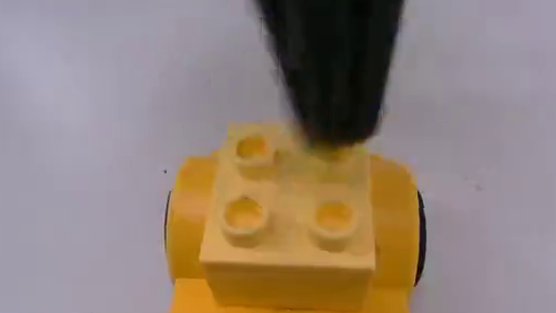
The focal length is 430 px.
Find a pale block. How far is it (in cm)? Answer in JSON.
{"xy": [289, 269], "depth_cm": 7.8}
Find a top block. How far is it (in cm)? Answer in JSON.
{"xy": [289, 246], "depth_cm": 7.9}
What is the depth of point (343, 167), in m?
0.09
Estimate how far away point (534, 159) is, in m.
0.14
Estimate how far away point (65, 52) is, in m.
0.19
